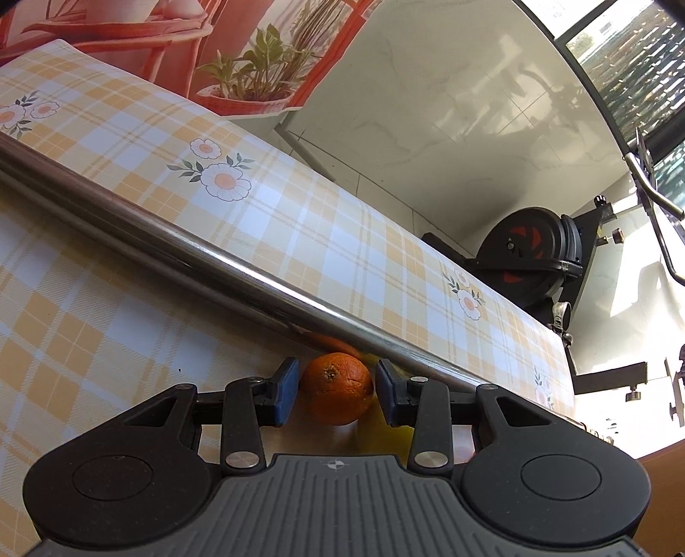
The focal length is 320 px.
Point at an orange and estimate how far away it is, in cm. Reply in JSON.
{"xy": [336, 387], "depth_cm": 14.7}
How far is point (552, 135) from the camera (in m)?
0.990
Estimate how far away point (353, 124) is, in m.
1.114
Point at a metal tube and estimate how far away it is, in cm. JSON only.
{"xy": [213, 248], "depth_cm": 15.2}
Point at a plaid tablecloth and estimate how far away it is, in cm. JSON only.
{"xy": [64, 342], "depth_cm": 10.9}
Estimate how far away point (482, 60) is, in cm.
83.3
